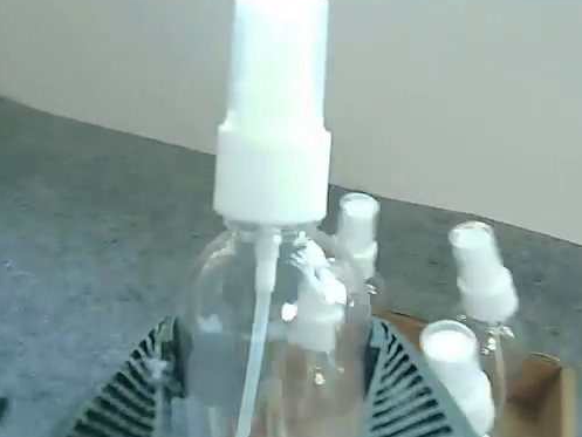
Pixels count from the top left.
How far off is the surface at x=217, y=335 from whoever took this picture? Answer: approx. 10.6 cm
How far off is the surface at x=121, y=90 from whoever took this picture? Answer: approx. 55.5 cm
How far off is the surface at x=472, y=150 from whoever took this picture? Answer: approx. 42.1 cm
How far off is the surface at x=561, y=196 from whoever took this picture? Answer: approx. 40.8 cm
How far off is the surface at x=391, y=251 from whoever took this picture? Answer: approx. 41.9 cm
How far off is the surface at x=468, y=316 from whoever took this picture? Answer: approx. 24.1 cm
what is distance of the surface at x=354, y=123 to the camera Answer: approx. 45.5 cm
